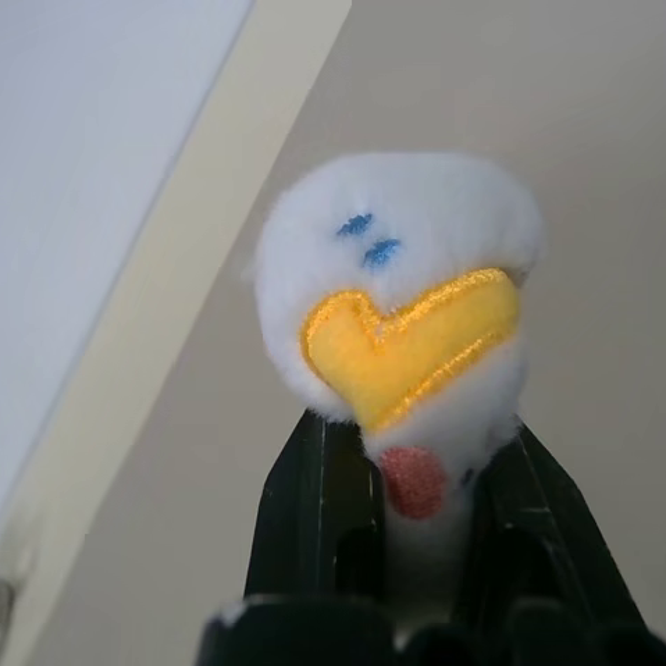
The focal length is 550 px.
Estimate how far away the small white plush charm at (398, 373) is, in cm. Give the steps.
Actual size ≈ 3.1 cm
Endpoints: (271, 357), (520, 389)
Size in the image = √((520 - 271)² + (389 - 357)²) = 251 px
Depth = focal length · actual size / size in the image = 550 · 3.1 / 251 = 6.8 cm
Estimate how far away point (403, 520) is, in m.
0.06
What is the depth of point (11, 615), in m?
0.39
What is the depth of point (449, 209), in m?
0.07
